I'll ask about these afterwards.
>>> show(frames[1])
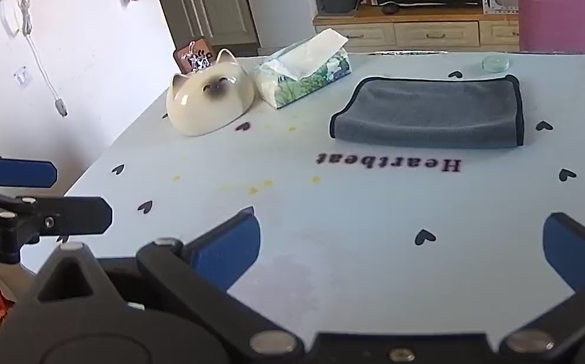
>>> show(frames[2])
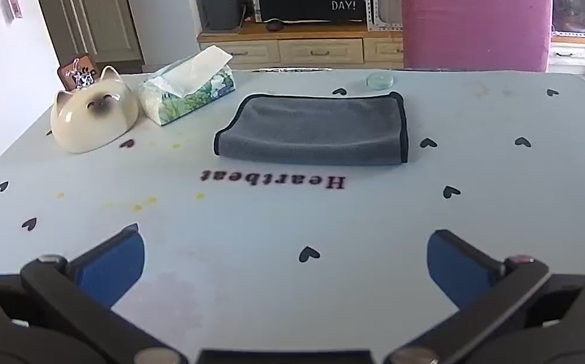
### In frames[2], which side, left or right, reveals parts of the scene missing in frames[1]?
right

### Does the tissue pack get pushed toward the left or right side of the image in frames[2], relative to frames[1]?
left

